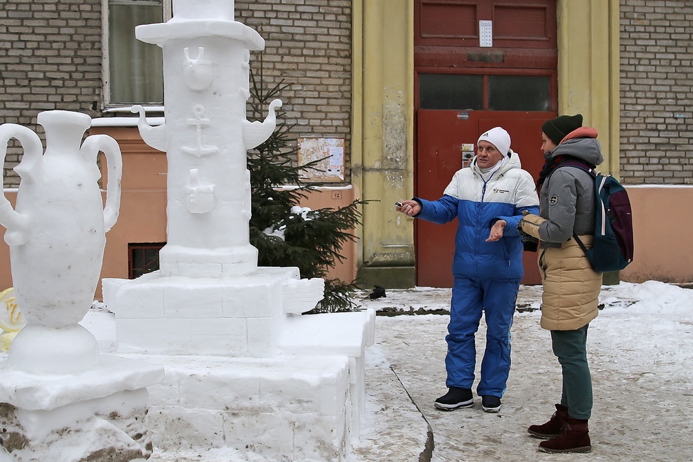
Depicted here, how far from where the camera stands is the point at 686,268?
9.15 metres

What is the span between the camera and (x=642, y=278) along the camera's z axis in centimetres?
909

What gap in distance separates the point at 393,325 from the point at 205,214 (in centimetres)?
325

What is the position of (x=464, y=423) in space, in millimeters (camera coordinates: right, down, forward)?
(650, 1061, 4374)

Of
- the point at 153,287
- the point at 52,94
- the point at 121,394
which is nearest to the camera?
the point at 121,394

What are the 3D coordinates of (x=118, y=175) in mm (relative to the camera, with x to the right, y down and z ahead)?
(-835, -203, 2801)

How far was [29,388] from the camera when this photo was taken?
7.34ft

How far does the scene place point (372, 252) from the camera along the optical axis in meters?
8.42

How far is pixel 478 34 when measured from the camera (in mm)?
8734

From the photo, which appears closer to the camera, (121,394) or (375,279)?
(121,394)

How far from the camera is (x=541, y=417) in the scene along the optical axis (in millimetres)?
4488

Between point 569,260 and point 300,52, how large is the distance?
4963 mm

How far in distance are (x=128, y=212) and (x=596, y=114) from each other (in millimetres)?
5268

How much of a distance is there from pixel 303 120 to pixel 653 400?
4614mm

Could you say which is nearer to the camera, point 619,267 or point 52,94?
point 619,267

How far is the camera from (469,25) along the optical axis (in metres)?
8.74

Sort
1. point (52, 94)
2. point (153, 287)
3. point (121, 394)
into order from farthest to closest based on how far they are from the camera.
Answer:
point (52, 94) > point (153, 287) > point (121, 394)

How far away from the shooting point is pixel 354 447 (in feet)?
12.0

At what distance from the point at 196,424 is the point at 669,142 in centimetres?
734

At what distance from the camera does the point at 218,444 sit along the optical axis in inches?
140

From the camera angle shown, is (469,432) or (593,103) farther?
(593,103)

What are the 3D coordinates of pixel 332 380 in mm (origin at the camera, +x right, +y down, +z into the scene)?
(-65, 653, 3429)

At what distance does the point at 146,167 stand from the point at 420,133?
118 inches
